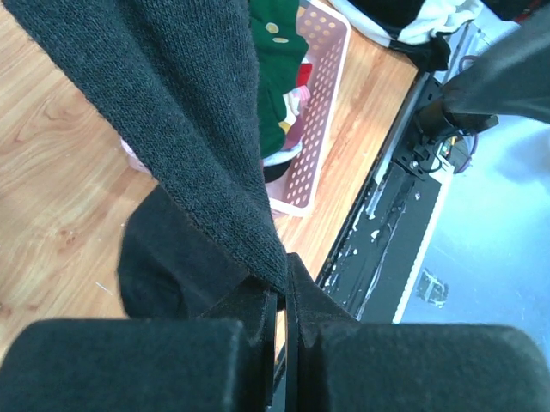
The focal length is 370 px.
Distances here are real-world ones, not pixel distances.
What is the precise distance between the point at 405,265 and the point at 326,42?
343 millimetres

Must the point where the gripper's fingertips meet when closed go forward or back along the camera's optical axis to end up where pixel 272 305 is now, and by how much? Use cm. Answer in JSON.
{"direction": "back", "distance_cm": 6.0}

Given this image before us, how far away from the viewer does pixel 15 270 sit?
37.0cm

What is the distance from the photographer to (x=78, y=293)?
1.266ft

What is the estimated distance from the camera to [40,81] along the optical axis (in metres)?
0.418

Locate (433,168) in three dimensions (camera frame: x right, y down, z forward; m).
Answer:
(0.262, -0.062, 0.604)

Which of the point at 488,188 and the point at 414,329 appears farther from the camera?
the point at 488,188

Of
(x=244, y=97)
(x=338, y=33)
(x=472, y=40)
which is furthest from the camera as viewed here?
(x=472, y=40)

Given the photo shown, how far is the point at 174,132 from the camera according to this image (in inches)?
3.57

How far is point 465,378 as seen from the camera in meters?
0.030

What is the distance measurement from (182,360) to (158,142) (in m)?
0.067

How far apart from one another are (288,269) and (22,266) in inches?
14.50

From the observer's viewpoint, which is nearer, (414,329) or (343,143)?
(414,329)

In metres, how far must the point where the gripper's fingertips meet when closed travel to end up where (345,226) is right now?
0.394

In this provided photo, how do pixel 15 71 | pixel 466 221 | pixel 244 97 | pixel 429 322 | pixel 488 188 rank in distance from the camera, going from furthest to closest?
pixel 488 188 > pixel 466 221 > pixel 429 322 > pixel 15 71 > pixel 244 97

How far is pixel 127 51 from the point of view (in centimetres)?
8.6

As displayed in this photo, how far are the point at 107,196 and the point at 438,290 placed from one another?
0.483 m

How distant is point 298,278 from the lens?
0.106m

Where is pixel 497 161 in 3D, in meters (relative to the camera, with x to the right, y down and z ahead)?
(0.421, -0.084, 0.687)

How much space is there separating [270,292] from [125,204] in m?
0.368

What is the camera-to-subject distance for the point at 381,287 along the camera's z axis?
523 millimetres

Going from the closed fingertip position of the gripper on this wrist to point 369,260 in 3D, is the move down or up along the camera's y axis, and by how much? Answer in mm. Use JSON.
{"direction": "down", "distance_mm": 58}

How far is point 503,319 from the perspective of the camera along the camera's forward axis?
0.602 metres

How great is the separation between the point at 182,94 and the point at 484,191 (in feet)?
2.239

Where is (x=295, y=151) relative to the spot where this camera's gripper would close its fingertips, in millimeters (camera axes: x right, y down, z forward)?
(22, -88, 313)

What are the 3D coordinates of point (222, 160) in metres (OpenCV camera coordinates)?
(-0.015, -0.013, 0.108)

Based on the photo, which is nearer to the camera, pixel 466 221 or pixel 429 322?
pixel 429 322
